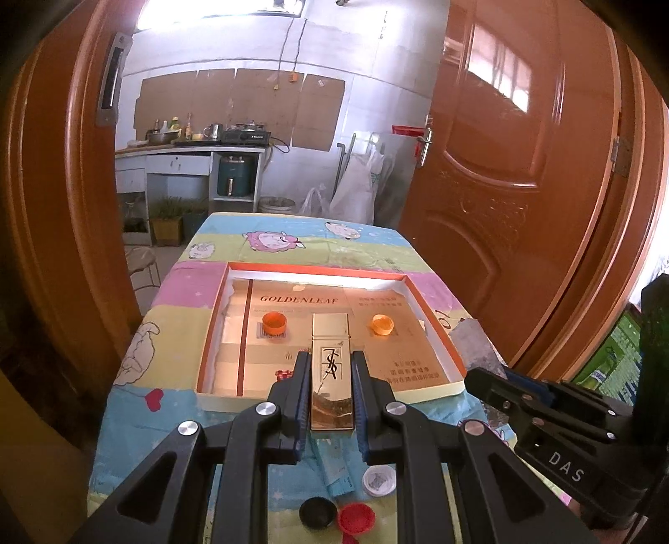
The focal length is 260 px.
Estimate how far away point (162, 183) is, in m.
1.510
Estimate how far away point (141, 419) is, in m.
0.172
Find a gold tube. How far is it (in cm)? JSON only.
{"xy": [330, 377], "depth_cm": 10.5}
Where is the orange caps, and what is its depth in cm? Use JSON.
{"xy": [275, 322], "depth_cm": 30.6}
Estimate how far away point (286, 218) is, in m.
0.648
